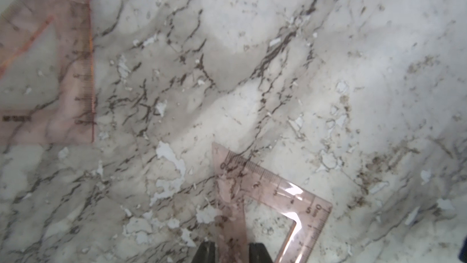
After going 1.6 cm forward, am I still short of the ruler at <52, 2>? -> Yes
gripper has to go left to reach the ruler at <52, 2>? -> Yes
